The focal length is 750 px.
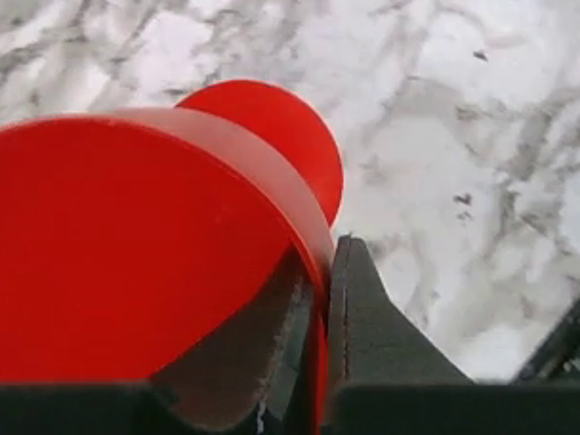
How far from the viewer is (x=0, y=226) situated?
0.501 feet

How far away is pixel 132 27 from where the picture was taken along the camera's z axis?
36.1 centimetres

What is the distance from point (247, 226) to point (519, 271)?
29.0 cm

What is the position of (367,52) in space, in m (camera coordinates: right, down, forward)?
(0.040, -0.086, 0.383)

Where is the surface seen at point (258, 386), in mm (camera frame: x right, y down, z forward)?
(-3, 17, 79)

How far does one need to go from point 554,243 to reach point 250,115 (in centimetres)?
22.5

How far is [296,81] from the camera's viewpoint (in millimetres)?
378

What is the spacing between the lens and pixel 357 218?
0.39 metres

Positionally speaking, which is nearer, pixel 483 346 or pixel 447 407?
pixel 447 407

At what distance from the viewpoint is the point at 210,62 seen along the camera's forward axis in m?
0.37

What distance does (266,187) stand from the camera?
0.13 metres

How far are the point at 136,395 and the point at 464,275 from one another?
385mm

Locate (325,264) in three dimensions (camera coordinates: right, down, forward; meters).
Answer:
(0.006, 0.008, 0.130)

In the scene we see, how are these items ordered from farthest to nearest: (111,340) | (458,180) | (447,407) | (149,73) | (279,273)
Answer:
1. (458,180)
2. (149,73)
3. (111,340)
4. (279,273)
5. (447,407)

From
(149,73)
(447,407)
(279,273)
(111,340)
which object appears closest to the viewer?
(447,407)

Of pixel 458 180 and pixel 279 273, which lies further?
pixel 458 180

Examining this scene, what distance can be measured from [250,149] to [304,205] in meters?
0.01

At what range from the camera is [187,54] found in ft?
1.20

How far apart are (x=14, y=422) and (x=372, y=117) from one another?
0.36m

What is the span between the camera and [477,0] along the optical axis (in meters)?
0.39

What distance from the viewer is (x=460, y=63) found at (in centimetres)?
39.2

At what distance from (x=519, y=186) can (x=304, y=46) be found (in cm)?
14.3
